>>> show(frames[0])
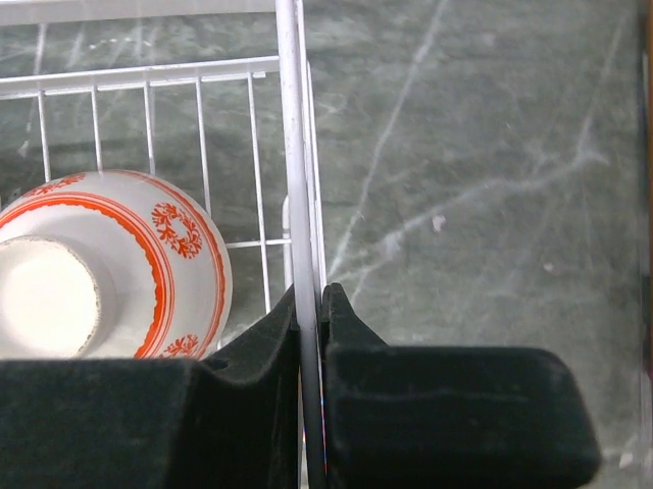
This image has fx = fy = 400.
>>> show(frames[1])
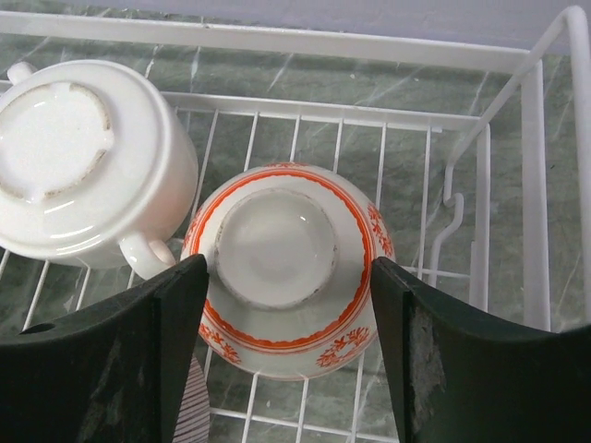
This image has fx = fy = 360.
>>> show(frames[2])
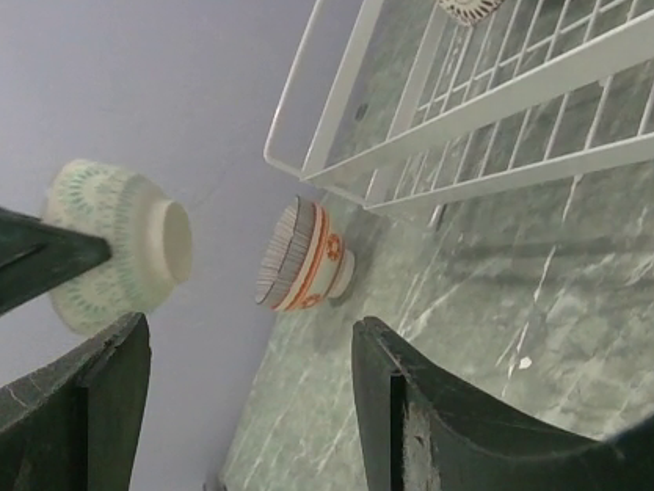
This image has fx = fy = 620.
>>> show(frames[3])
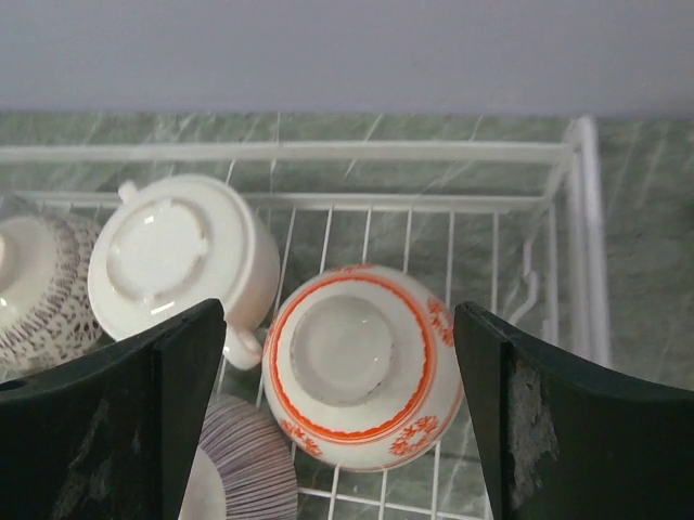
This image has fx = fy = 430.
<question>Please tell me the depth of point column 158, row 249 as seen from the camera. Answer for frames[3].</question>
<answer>23.2 centimetres</answer>
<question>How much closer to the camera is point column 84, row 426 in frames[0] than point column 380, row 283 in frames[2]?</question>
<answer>50.0 centimetres</answer>
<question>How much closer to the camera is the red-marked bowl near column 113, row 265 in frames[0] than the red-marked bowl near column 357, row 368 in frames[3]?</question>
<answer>3.5 centimetres</answer>
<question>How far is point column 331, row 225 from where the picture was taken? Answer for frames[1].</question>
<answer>14.2 centimetres</answer>
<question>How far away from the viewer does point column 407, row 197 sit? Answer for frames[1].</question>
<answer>25.4 centimetres</answer>
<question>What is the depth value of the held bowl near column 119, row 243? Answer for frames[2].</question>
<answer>34.2 centimetres</answer>
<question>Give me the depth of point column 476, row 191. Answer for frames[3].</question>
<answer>32.0 centimetres</answer>
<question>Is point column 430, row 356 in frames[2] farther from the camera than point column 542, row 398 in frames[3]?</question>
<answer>Yes</answer>
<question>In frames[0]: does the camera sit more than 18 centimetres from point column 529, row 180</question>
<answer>Yes</answer>
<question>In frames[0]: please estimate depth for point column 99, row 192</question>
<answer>16.7 centimetres</answer>
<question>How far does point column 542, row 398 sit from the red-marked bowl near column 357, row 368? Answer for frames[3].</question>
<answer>11.3 centimetres</answer>
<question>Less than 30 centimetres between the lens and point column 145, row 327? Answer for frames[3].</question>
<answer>Yes</answer>
